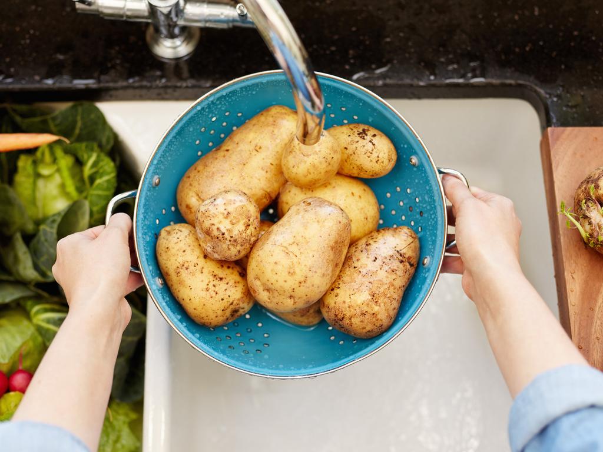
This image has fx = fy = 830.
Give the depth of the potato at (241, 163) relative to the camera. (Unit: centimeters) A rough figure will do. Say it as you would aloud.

sixty-eight centimetres

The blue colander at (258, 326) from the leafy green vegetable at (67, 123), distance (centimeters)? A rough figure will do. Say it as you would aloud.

twenty-seven centimetres

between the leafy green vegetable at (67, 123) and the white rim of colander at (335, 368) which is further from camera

the leafy green vegetable

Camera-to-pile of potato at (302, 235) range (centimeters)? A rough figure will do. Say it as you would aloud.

sixty-four centimetres

